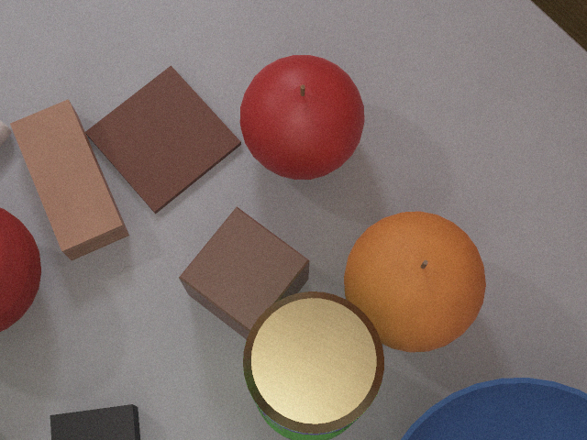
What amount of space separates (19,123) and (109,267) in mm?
104

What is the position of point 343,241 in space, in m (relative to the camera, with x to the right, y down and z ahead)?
(0.031, 0.013, 0.560)

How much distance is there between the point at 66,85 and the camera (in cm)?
58.9

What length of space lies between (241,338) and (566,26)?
46.5 cm

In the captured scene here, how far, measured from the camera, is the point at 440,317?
18.96 inches

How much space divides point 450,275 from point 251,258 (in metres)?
0.109

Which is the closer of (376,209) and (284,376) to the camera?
(284,376)

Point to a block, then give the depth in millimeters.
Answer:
(69, 180), 546 millimeters

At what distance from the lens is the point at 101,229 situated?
0.537 m

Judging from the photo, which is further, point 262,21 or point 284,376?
point 262,21

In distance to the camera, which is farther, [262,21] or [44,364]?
[262,21]

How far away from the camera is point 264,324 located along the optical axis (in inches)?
16.65

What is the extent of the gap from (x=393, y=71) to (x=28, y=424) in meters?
0.315

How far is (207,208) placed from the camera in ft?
1.857

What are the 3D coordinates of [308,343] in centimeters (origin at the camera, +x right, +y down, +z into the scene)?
(0.7, 5.7, 42.1)

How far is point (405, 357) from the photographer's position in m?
0.540

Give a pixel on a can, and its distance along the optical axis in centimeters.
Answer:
(313, 365), 41.8 centimeters

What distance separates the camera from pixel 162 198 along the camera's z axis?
56.3 centimetres

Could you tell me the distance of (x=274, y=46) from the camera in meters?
0.597
